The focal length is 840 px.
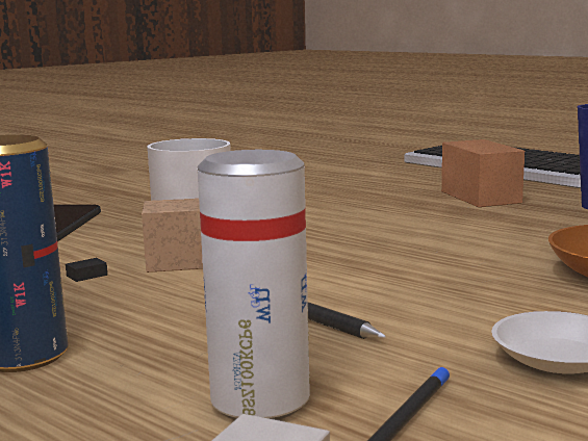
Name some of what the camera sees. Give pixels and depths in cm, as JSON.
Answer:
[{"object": "can", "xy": [255, 281], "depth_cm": 40.9}]

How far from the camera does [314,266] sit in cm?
69.1

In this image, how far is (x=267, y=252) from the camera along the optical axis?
0.406 meters

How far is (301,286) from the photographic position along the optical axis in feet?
1.392

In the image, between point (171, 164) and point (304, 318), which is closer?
point (304, 318)

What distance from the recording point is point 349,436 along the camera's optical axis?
0.414 metres

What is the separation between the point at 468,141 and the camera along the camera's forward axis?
0.942 m

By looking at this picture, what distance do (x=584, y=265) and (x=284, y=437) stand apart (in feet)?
1.169

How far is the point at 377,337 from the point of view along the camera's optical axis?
52.7 centimetres

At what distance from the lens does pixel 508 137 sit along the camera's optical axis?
1.343m

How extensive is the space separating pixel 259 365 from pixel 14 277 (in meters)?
0.162

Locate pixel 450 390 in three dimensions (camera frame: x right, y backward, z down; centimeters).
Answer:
(8.6, -45.9, 9.4)

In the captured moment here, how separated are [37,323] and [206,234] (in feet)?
0.478

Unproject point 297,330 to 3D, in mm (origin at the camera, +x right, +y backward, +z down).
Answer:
(2, -426, 56)

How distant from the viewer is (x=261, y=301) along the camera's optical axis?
1.350 feet

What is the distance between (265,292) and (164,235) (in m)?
0.288
